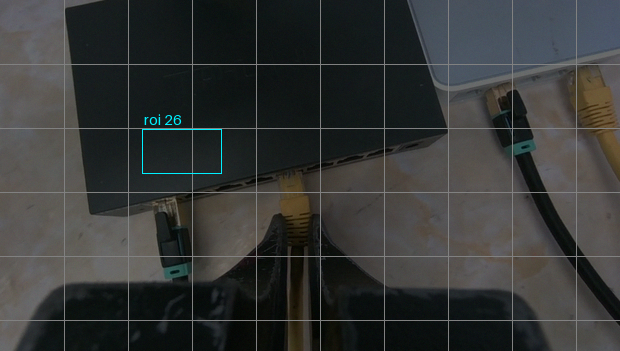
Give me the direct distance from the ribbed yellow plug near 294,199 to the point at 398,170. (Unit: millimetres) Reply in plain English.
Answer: The distance from the ribbed yellow plug near 294,199 to the point at 398,170 is 57 mm.
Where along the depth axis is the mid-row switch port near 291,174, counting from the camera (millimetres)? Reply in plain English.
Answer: Seen from the camera, the mid-row switch port near 291,174 lies at a depth of 146 mm.
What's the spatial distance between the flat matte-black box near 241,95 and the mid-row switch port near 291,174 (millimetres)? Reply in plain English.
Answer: The distance separating the flat matte-black box near 241,95 and the mid-row switch port near 291,174 is roughly 41 mm.
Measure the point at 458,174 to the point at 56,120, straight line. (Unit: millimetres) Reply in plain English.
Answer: The point at 56,120 lies at a distance from the point at 458,174 of about 211 mm.
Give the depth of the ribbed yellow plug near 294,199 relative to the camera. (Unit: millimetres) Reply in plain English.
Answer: The range from the camera to the ribbed yellow plug near 294,199 is 142 mm.
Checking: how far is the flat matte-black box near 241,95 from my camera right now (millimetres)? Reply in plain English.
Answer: The camera sees the flat matte-black box near 241,95 at a depth of 138 mm.
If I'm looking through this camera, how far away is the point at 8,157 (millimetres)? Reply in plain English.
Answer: The estimated depth of the point at 8,157 from the camera is 162 mm.
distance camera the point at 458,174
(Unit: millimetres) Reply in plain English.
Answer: Along the camera's viewing axis, the point at 458,174 is 160 mm out.
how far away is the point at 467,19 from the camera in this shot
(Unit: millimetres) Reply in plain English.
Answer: The z-distance from the camera to the point at 467,19 is 149 mm.
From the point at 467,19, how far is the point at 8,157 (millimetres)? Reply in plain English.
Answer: Measured point to point, the point at 467,19 and the point at 8,157 are 241 mm apart.
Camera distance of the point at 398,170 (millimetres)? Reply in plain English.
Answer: The point at 398,170 lies at roughly 160 mm from the camera.
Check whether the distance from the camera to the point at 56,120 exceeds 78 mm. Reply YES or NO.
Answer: YES
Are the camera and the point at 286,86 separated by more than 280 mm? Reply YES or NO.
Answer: NO
